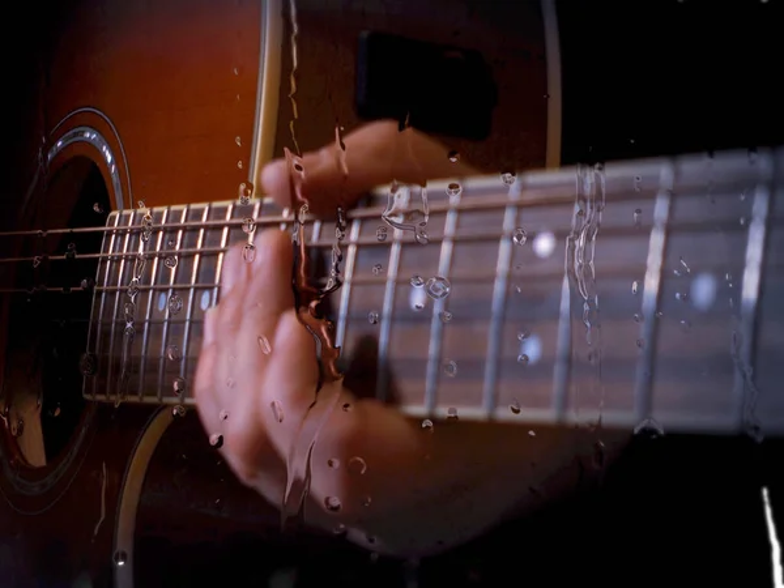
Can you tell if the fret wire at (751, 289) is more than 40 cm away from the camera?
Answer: Nope.
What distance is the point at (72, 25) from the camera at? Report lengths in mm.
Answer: 300 mm.
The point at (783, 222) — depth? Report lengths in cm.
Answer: 19.9 cm.
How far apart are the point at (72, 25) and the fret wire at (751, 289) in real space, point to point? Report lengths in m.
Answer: 0.188 m.
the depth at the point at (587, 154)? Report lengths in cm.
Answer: 21.1 cm.
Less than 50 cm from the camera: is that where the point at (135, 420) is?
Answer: Yep.
